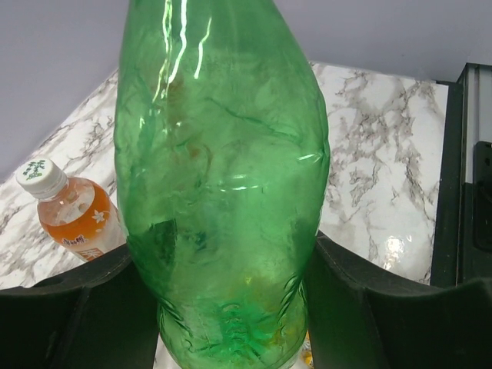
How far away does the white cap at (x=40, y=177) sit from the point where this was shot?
around 9.4 inches
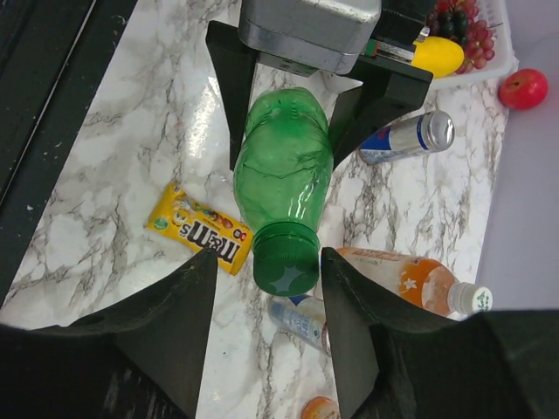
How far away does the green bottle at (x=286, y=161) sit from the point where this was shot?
around 7.1 inches
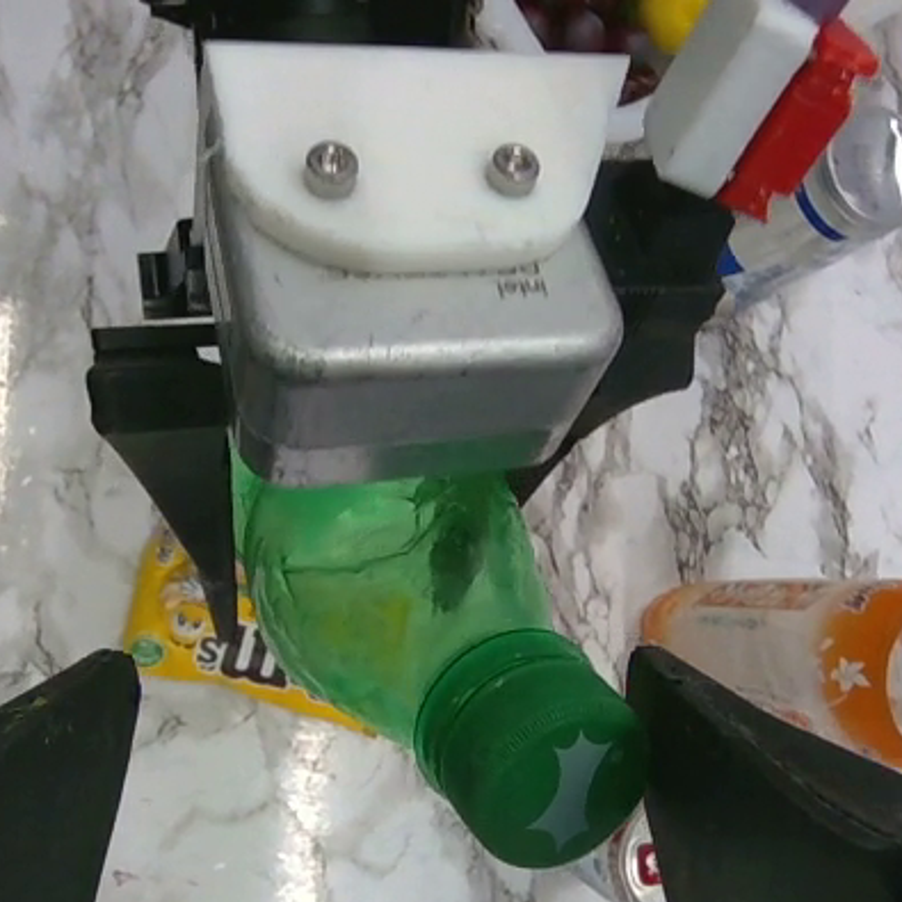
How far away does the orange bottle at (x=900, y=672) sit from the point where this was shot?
around 11.3 inches
